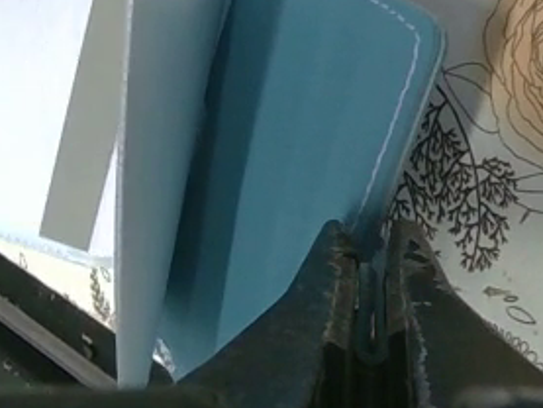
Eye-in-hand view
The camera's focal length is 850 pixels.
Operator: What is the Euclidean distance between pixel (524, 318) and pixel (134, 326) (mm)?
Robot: 77 mm
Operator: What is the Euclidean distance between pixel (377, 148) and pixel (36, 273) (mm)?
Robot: 162 mm
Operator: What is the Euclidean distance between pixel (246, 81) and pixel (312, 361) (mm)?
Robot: 95 mm
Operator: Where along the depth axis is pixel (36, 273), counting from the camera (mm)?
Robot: 274 mm
